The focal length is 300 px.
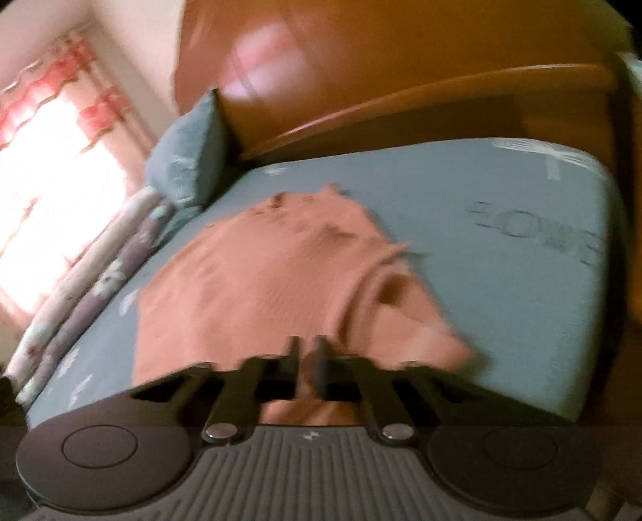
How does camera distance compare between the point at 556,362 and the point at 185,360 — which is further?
the point at 185,360

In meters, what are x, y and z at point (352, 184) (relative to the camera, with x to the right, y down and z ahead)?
(0.049, -0.107, 0.342)

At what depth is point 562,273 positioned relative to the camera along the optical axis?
11.3cm

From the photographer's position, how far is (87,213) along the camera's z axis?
1895mm

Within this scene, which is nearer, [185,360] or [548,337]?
[548,337]

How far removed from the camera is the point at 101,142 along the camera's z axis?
5.897 feet

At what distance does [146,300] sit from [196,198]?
45.2 centimetres

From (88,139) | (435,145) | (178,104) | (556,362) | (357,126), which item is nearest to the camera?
(556,362)

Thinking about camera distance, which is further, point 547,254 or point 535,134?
point 535,134

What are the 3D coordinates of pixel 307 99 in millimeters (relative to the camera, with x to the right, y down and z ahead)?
(-8, -296, 443)

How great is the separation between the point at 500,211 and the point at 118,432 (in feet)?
0.731

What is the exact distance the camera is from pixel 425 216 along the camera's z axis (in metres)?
0.216

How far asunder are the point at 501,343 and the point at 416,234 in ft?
0.368

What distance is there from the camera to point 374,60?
0.284 metres

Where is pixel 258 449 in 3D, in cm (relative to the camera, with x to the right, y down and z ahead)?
(-1.0, 3.4, 5.1)

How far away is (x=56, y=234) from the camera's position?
5.805 ft

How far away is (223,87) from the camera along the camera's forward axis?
2.176ft

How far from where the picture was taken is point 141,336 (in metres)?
0.368

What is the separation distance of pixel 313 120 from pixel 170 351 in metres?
0.412

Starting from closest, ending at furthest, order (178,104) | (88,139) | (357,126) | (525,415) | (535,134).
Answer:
(525,415) < (535,134) < (357,126) < (178,104) < (88,139)

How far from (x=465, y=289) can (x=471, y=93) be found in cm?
20.2

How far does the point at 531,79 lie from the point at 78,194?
8.861 feet

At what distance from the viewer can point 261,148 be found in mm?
708
